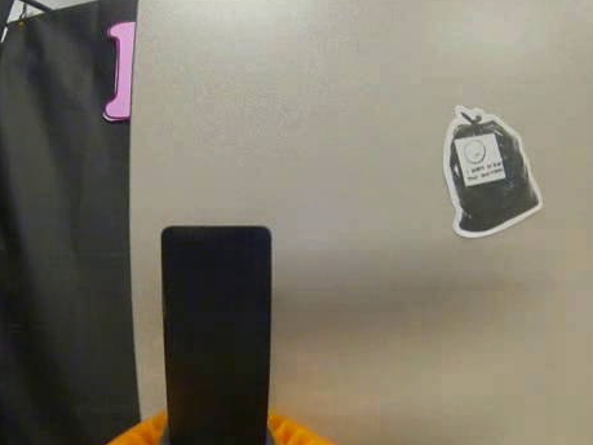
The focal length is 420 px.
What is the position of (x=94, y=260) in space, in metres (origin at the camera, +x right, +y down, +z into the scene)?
(-0.431, 0.093, 0.834)

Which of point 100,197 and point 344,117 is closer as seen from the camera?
point 344,117

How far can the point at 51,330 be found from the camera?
2.574ft

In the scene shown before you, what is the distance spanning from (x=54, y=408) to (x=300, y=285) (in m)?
0.925

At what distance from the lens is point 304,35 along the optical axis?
0.144 m

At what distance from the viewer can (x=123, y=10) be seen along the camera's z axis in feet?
3.290

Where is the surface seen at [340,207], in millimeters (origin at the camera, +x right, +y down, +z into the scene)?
(15, -6, 146)

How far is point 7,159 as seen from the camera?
2.771ft

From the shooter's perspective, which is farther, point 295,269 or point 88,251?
point 88,251

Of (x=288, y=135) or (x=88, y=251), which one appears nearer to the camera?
(x=288, y=135)

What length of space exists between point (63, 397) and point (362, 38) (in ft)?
3.177

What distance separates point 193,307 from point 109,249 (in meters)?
0.819

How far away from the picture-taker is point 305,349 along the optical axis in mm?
145

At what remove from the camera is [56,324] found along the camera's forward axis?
790 millimetres

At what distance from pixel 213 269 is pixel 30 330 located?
35.53 inches

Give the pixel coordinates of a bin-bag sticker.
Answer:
(490, 172)

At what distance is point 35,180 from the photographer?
0.853 meters

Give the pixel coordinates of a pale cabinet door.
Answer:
(420, 75)

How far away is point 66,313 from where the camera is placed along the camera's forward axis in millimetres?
798
